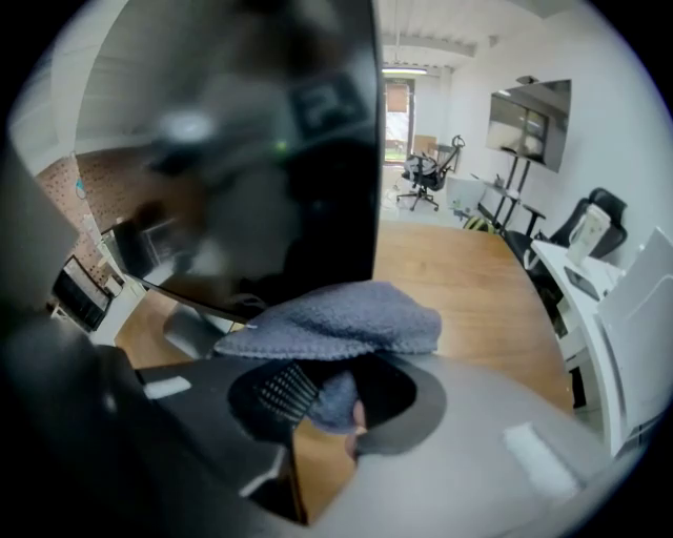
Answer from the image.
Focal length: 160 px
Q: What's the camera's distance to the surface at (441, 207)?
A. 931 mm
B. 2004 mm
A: B
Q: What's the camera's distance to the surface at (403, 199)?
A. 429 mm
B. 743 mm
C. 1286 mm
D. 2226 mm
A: D
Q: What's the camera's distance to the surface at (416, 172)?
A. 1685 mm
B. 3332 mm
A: A
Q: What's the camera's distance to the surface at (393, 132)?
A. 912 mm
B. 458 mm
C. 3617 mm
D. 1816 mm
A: C
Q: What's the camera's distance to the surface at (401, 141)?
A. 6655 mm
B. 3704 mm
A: B
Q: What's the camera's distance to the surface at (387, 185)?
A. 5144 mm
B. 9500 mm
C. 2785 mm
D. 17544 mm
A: C
